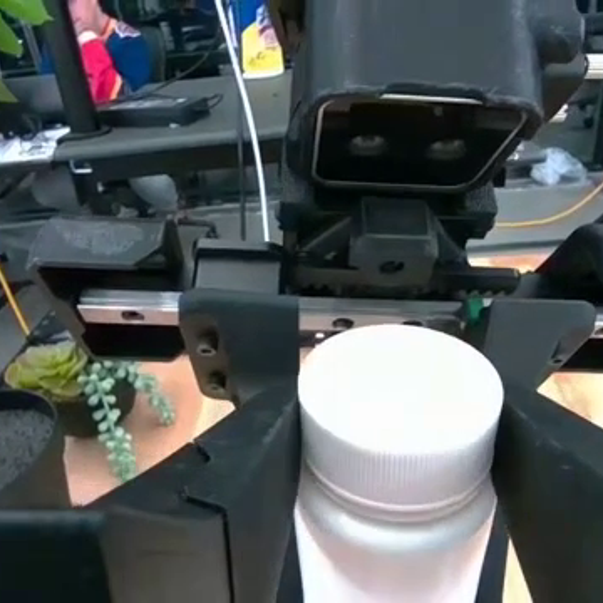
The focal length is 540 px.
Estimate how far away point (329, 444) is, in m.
0.088
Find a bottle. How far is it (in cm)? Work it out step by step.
Position in the image: (399, 386)
Edge pixels: (304, 462), (490, 468)
Size in the image = sqrt((490 - 304)^2 + (468 - 462)^2) = 186 px
Real size: about 3.2 cm
Depth = focal length * real size / size in the image = 540 * 3.2 / 186 = 9.3 cm
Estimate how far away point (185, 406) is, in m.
0.500
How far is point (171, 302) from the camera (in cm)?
15.0
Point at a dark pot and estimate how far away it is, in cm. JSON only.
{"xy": [39, 488], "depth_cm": 33.0}
